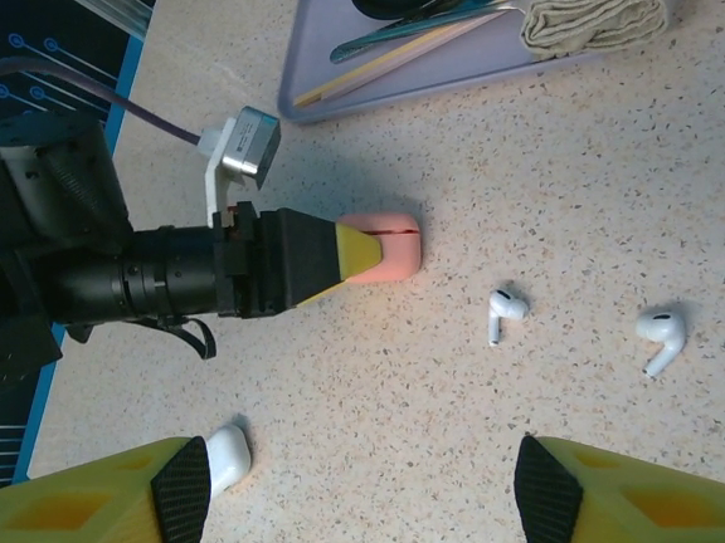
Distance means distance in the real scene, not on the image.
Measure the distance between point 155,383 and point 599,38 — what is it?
475 mm

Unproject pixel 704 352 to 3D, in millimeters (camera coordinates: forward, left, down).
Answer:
(231, -160, 38)

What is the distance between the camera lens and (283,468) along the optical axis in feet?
1.207

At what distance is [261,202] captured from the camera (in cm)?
45.9

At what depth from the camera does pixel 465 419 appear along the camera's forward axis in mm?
293

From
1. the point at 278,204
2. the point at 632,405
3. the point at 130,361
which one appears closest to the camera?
the point at 632,405

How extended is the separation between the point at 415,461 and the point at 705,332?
6.81 inches

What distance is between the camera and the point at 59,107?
27.80 inches

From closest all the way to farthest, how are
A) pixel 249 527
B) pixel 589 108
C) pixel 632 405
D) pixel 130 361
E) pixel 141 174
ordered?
pixel 632 405 < pixel 589 108 < pixel 249 527 < pixel 130 361 < pixel 141 174

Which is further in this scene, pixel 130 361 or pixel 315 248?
pixel 130 361

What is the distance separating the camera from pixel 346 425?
343 millimetres

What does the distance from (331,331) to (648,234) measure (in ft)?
0.710

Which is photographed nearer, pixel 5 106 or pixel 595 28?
pixel 595 28

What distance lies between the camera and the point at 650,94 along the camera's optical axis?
273 mm

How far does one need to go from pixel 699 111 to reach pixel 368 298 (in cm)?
22.3

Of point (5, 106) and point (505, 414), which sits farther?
point (5, 106)

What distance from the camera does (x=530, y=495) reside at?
0.087 meters

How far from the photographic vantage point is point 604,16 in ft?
0.838

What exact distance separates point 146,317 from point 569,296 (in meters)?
0.242

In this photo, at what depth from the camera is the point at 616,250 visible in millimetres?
265

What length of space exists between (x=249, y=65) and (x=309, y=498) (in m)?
0.429

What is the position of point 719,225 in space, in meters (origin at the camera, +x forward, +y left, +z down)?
(0.240, -0.173, -0.022)

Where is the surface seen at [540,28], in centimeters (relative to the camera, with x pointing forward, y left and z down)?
(27.9, -10.0, -13.7)
